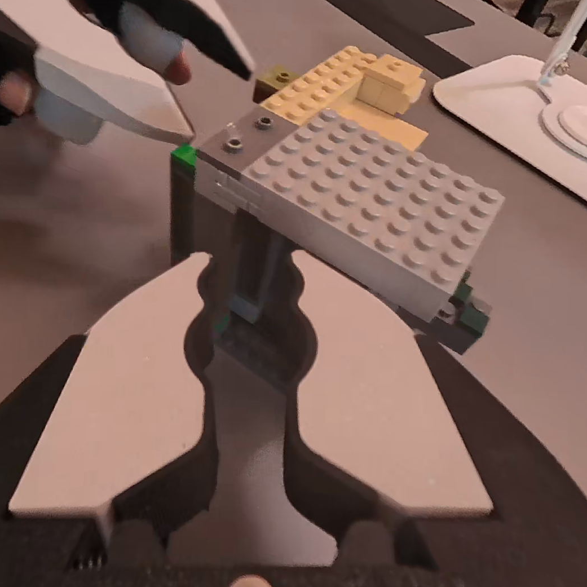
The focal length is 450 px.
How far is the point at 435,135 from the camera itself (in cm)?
34.5

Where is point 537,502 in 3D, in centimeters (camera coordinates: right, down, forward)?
(3.4, 2.9, 6.8)

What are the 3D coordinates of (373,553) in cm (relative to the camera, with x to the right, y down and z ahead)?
(1.0, 3.3, 5.9)

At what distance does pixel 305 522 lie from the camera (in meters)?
0.17

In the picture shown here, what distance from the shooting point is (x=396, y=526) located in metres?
0.07

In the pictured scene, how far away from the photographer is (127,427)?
72mm

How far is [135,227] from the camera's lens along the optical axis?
0.23 metres

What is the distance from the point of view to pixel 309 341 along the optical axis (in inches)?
3.74

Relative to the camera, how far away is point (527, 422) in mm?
214

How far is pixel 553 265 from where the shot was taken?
0.928 ft

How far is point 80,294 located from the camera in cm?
20.0
